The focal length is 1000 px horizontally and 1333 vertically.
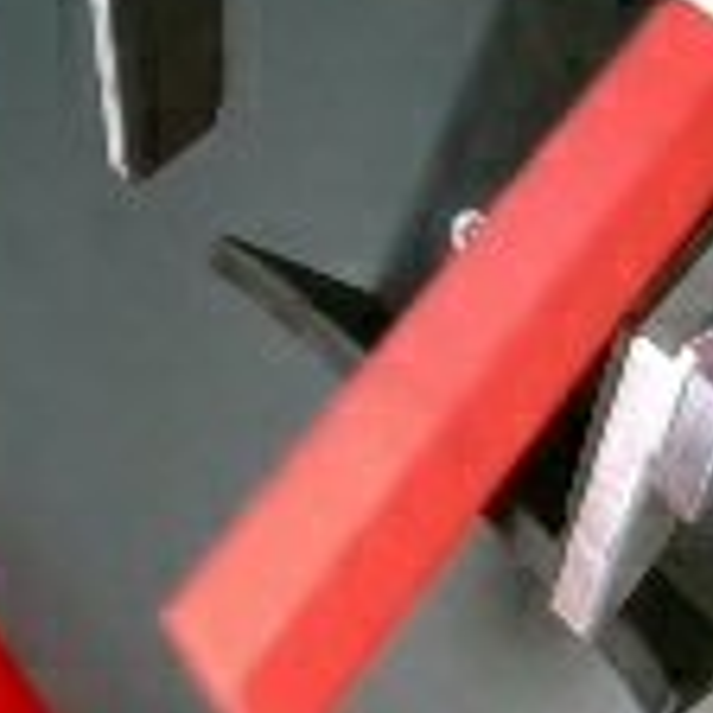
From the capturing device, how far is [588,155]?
0.665 feet

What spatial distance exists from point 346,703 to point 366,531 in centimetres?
12.2

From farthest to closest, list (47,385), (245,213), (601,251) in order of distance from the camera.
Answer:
(47,385) → (245,213) → (601,251)

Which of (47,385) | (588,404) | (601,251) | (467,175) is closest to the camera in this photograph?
(601,251)

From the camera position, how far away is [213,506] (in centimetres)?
31.2

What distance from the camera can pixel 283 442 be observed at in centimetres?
30.1

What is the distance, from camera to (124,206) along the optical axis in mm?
339

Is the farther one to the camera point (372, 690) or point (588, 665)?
point (372, 690)

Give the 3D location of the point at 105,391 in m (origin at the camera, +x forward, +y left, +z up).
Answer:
(0.337, 0.086, -0.009)

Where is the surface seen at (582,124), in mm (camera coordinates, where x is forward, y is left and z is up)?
(206, -44, 34)

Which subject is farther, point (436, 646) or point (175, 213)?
point (175, 213)

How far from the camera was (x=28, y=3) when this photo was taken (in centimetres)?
36.9

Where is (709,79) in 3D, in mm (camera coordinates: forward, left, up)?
(209, -70, 41)

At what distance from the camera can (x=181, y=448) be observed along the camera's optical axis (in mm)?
319

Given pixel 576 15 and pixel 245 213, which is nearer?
pixel 576 15

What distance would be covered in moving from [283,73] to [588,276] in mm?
143

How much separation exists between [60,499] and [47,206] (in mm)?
79

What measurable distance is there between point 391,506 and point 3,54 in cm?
26.2

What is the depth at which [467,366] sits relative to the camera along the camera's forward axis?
18.5cm

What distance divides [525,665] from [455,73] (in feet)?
0.399

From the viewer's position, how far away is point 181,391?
0.321 m

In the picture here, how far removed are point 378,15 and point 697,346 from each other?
206 millimetres

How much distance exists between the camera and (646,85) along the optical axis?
20.9cm
